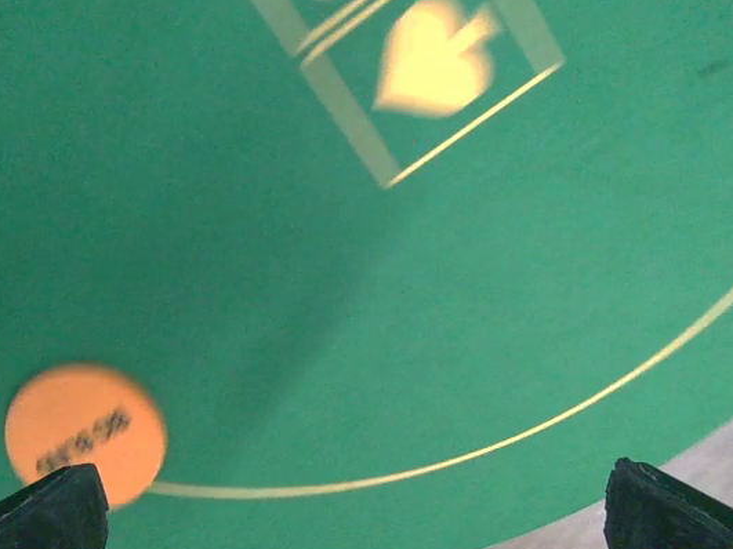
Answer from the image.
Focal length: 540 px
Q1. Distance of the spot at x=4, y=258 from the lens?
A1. I'd estimate 6.1 in.

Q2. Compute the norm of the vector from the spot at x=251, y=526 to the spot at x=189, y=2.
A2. Close to 6.4 in.

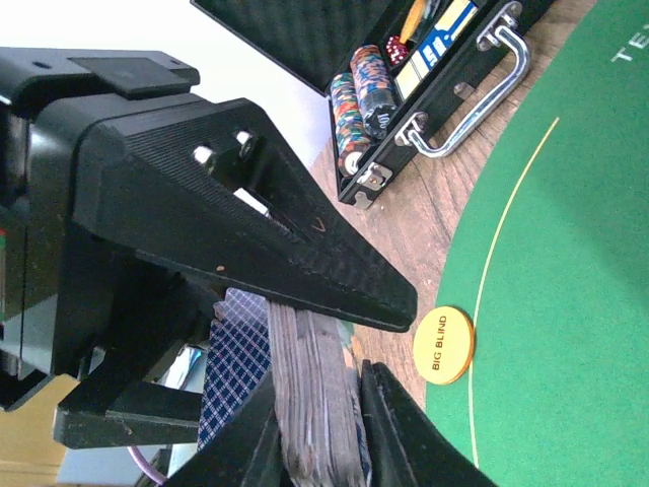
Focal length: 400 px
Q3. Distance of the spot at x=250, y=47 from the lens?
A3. I'd estimate 21.6 in.

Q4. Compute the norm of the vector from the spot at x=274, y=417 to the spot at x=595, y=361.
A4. Close to 6.4 in.

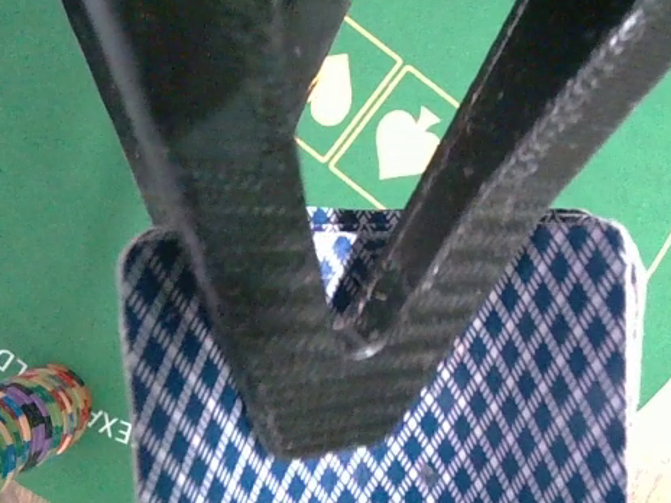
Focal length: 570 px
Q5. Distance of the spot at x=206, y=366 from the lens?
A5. I'd estimate 2.2 in.

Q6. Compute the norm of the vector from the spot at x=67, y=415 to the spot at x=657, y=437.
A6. Close to 10.3 in.

